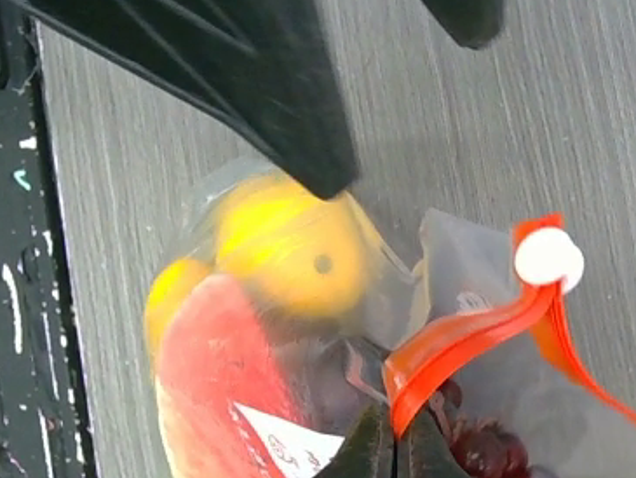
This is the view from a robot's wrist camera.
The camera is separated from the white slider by 17.1 cm.
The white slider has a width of 1.7 cm.
